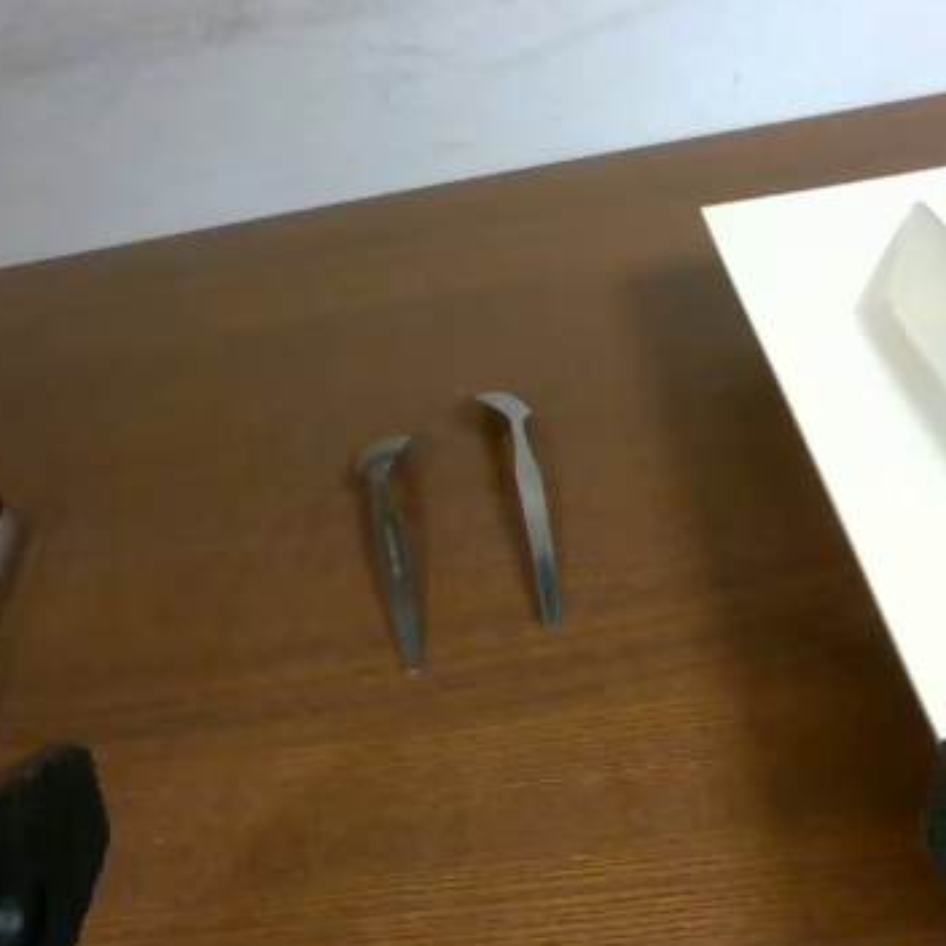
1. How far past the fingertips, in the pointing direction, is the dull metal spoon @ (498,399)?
294mm
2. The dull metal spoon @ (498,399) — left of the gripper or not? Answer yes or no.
Yes
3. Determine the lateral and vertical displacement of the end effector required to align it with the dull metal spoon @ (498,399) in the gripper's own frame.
Left: 11mm / down: 67mm
